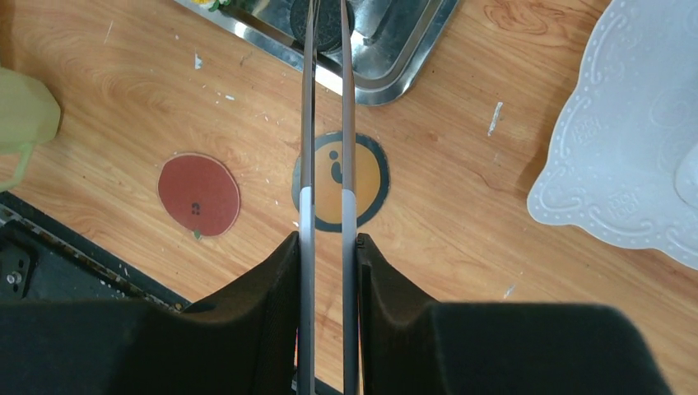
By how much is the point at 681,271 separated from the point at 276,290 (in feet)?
1.063

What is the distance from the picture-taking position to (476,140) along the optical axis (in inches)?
10.80

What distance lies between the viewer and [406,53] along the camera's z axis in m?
0.268

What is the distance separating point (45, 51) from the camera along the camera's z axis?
0.340m

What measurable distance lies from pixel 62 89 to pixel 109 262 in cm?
18.5

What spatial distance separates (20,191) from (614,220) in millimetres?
568

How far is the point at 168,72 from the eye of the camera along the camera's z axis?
12.49 inches

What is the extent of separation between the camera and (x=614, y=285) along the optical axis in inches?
10.87

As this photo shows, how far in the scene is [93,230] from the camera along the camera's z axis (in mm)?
375

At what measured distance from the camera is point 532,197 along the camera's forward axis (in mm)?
252

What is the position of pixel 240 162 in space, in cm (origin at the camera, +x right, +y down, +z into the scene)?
(-9.5, -3.0, 32.1)

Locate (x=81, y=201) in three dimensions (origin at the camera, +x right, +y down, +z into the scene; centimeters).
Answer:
(-27.9, 0.6, 37.0)

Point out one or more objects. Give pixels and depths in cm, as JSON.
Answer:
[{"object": "stand", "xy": [625, 149], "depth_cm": 25.1}]

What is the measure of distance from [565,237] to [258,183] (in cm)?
26.0

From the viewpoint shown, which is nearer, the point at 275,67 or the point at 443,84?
the point at 443,84

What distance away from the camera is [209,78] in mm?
310

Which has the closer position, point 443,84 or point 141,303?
point 141,303

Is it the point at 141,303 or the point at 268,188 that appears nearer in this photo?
the point at 141,303
